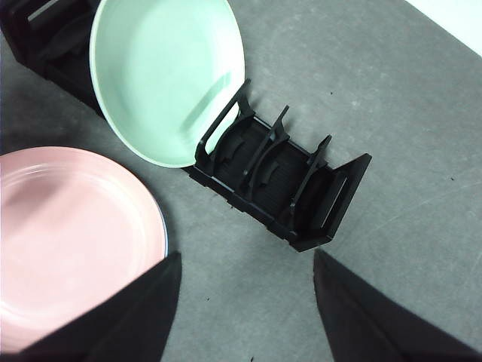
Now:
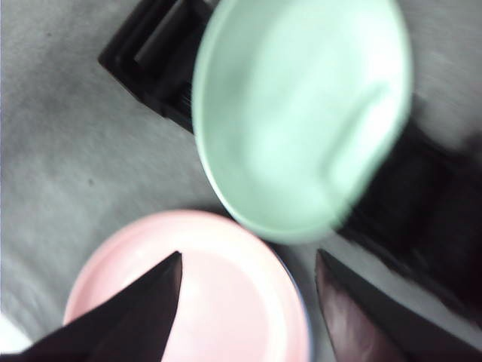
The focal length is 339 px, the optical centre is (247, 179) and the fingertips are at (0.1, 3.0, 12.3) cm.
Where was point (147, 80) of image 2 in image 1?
[35, 40]
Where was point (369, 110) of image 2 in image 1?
[217, 91]
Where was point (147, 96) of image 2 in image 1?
[31, 55]
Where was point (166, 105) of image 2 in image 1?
[51, 65]
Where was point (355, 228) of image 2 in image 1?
[205, 172]
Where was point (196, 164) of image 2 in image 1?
[73, 120]
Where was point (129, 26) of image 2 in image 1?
out of view
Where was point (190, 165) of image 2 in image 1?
[67, 120]
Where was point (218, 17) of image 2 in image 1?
out of view
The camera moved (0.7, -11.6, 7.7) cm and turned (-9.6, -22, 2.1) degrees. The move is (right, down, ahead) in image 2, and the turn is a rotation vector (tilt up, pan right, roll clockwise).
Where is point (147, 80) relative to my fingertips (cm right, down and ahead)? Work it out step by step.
Match in image 1: (35, 40)
Lens distortion: small
With the camera's turn undone = (35, 40) rotated by (9.6, 22, -2.1) degrees = (173, 0)
Shift in y = 0 - 80 = -80 px
Pixels from centre = 0 - 179 = -179 px
Depth = (focal length × move down - pixels from centre × move ahead) / shift = (339 × (-11.6) - (-179) × 7.7) / (-80) = (-3932.4 - (-1378.3)) / (-80) = -2554.1 / (-80) = 31.9 cm
Right of the camera = (x - centre x) × depth / focal length = (147 - 247) × 31.9 / 339 = -9.4 cm
Down from the camera = (y - centre y) × depth / focal length = (80 - 179) × 31.9 / 339 = -9.3 cm
Offset = (right, down, depth) - fingertips = (-9.4, -9.3, 31.9) - (0.1, 3.0, 12.3) = (-9.5, -12.3, 19.6) cm
Between the fingers? no
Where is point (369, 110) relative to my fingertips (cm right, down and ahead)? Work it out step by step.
Match in image 1: (217, 91)
Lens distortion: small
With the camera's turn undone = (217, 91) rotated by (9.6, 22, -2.1) degrees = (348, 20)
Shift in y = 20 - 110 = -90 px
Pixels from centre = 20 - 179 = -159 px
Depth = (focal length × move down - pixels from centre × move ahead) / shift = (339 × (-11.6) - (-159) × 7.7) / (-90) = (-3932.4 - (-1224.3)) / (-90) = -2708.1 / (-90) = 30.1 cm
Right of the camera = (x - centre x) × depth / focal length = (369 - 247) × 30.1 / 339 = 10.8 cm
Down from the camera = (y - centre y) × depth / focal length = (110 - 179) × 30.1 / 339 = -6.1 cm
Offset = (right, down, depth) - fingertips = (10.8, -6.1, 30.1) - (0.1, 3.0, 12.3) = (10.7, -9.1, 17.8) cm
Between the fingers? no
